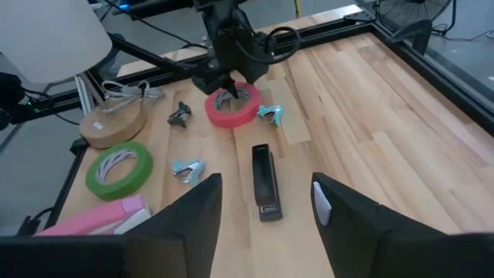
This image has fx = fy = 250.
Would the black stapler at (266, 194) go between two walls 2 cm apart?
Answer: No.
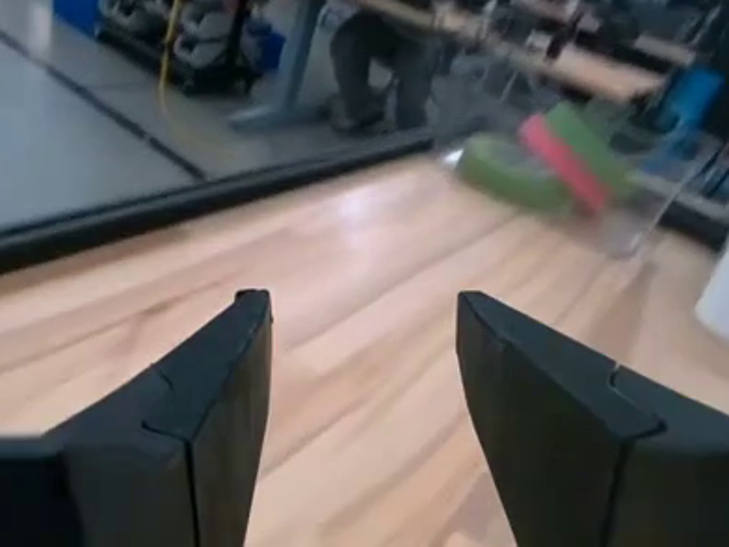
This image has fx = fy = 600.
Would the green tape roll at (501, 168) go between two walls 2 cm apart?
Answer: No.
